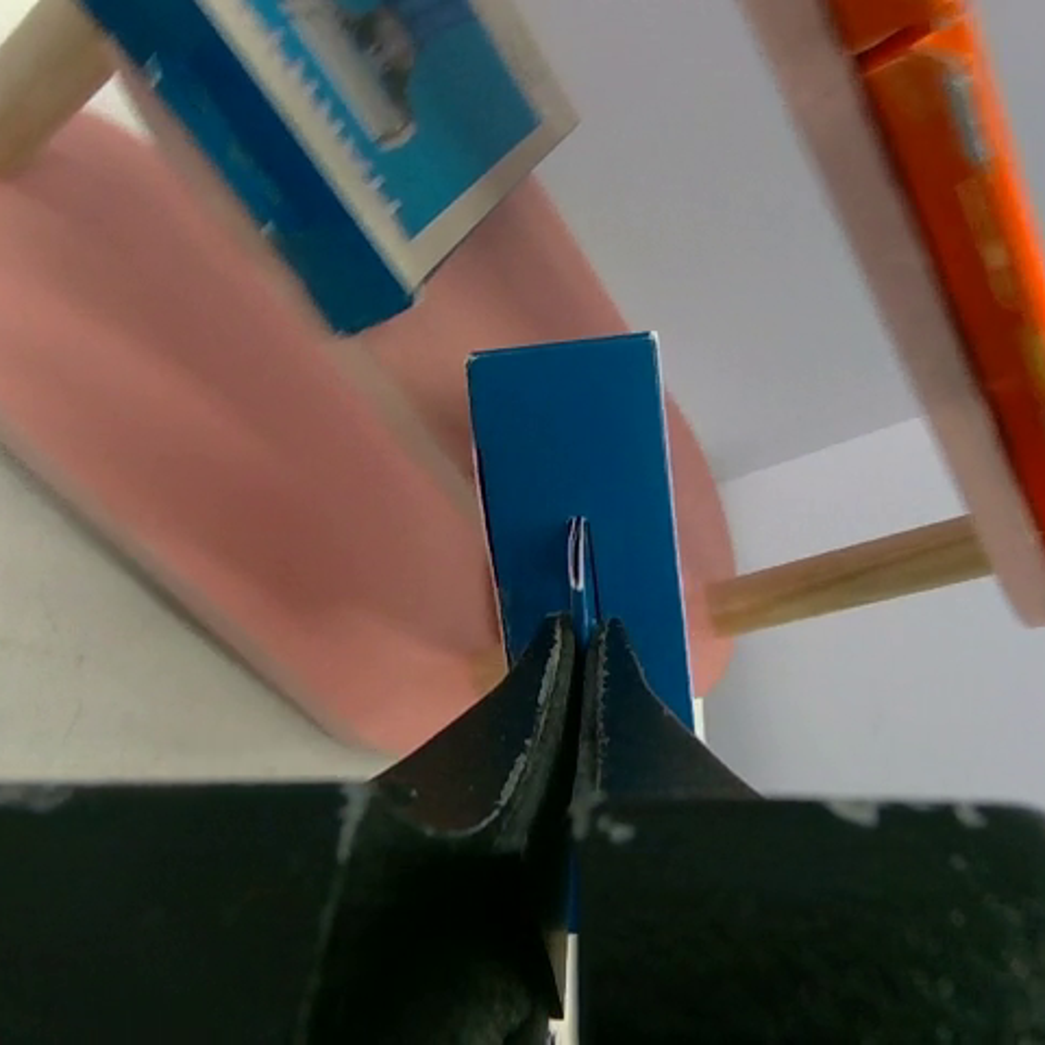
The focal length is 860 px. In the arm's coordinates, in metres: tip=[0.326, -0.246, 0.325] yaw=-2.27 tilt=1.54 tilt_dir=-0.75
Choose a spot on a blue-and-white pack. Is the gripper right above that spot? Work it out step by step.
Blue-and-white pack: pixel (371, 125)
Spot straight below the gripper: left of the picture
Offset right in the picture ≈ -0.036 m, after correcting for the viewing angle (in raw pixels, the point is right of the landing spot)
Offset up in the picture ≈ 0.176 m
Picture right, in the arm's axes = (cos(yaw), sin(yaw)) = (cos(-2.27), sin(-2.27)) = (-0.644, -0.765)
Picture up, in the arm's axes = (-sin(yaw), cos(yaw)) = (0.765, -0.644)
Move = offset right × picture right + offset up × picture up = -0.036 × (-0.644, -0.765) + 0.176 × (0.765, -0.644) = (0.158, -0.086) m
Goal = tip + move = (0.326, -0.246) + (0.158, -0.086) = (0.484, -0.332) m
Distance to move = √(0.158² + (-0.086)²) = 0.180 m
Lined up (within 0.02 m)? 0.180 ≥ 0.02, so no
